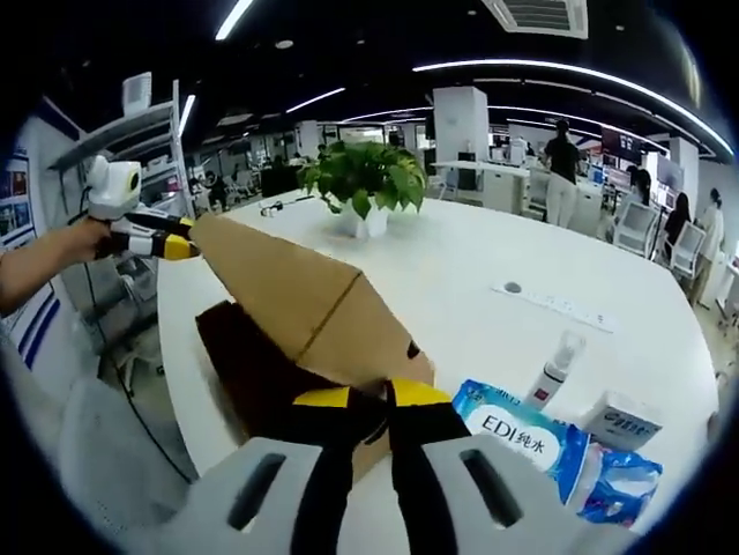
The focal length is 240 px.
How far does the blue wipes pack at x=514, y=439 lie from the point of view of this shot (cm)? 16.2cm.
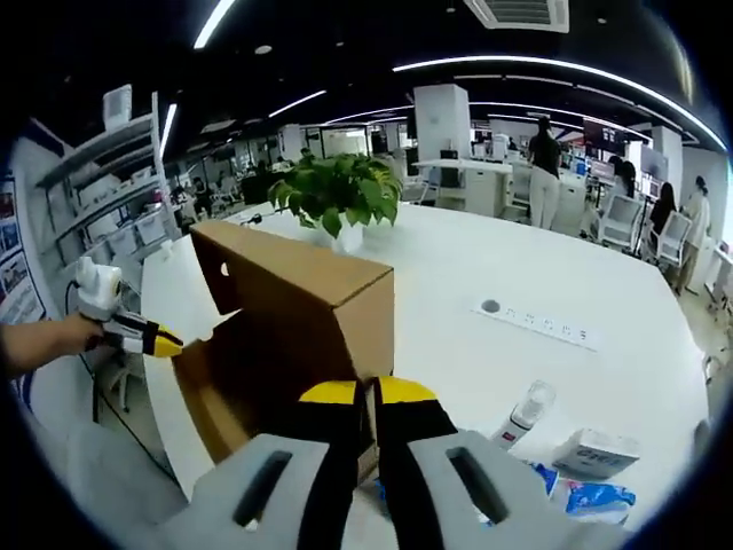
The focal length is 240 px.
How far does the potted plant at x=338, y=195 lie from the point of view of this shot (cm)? 58.7cm.
